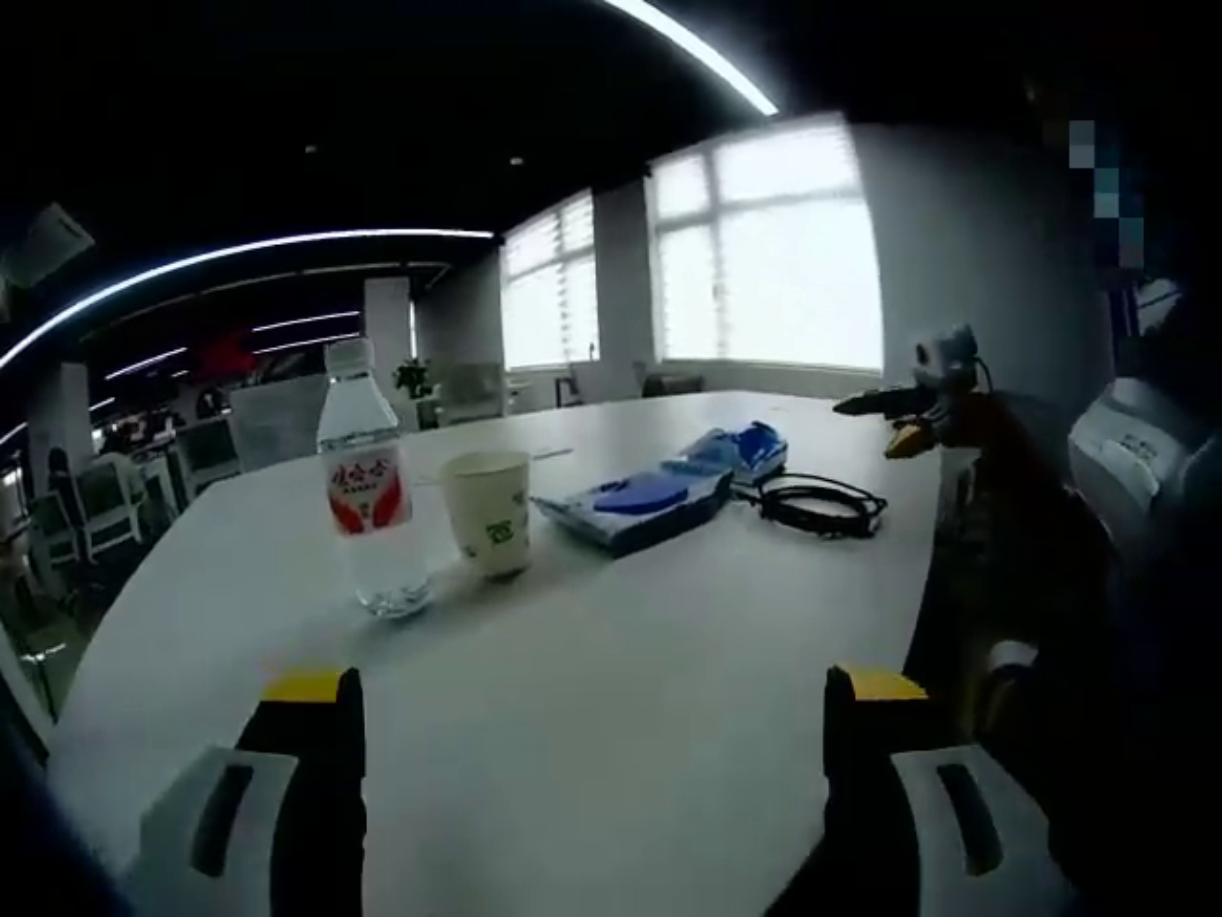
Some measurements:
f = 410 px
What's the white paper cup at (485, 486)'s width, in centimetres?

approx. 5.5 centimeters

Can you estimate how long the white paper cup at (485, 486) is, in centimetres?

approx. 9.1 centimeters

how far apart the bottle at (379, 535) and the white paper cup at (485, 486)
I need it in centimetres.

approx. 7.8 centimeters

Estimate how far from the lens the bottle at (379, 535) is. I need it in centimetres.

approx. 21.3 centimeters

